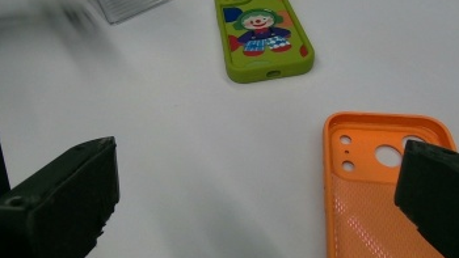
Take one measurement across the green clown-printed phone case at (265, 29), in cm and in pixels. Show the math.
Physical span ≈ 7.3 cm
Opposite edges: (221, 37), (299, 24)
Span in pixels = √((299 - 221)² + (37 - 24)²) = 79 px
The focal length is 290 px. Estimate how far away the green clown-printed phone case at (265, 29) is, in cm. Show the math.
Distance from the camera = focal length · physical span / span in pixels = 290 · 7.3 / 79 = 26.8 cm
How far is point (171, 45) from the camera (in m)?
0.290
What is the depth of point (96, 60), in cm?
28.8
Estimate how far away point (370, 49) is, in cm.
25.1
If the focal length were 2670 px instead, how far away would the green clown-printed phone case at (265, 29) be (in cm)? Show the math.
Distance from the camera = focal length · physical span / span in pixels = 2670 · 7.3 / 79 = 246.7 cm
